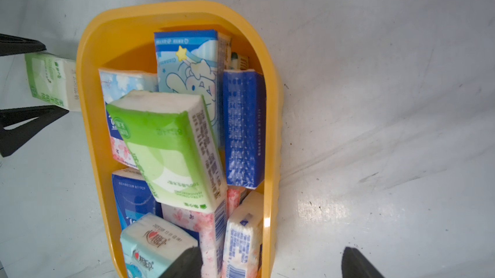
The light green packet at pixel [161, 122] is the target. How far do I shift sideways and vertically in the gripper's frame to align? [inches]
The gripper should go 2.3 in left and 2.1 in up.

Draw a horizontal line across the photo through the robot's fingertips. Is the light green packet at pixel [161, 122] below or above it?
In the photo, the light green packet at pixel [161, 122] is above the robot's fingertips.

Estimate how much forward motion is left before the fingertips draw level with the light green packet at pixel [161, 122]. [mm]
34 mm in the pointing direction.

